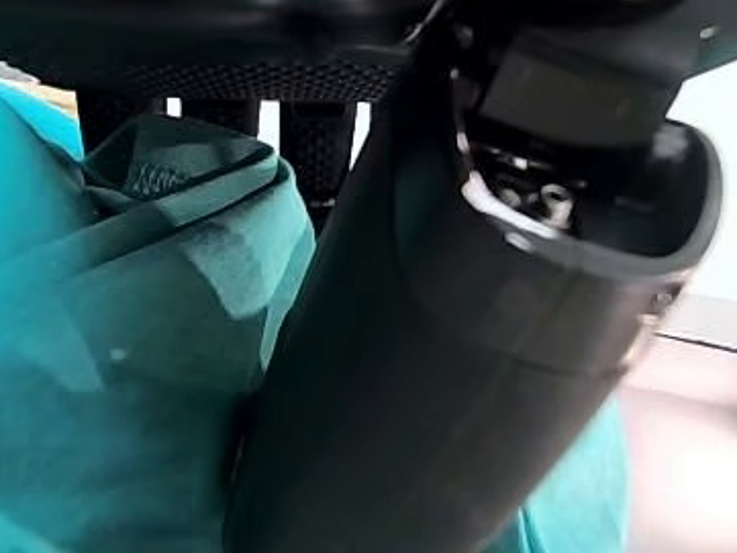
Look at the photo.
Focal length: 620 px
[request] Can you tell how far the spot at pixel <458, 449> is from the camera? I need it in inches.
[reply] approx. 3 inches
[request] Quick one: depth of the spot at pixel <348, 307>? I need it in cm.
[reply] approx. 7 centimeters
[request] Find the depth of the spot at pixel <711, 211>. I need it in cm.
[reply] approx. 6 centimeters
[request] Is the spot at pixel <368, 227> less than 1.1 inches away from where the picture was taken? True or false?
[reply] false
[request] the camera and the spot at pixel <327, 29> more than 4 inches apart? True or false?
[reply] false
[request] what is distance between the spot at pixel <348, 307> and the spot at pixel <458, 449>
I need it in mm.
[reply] approx. 19 millimeters
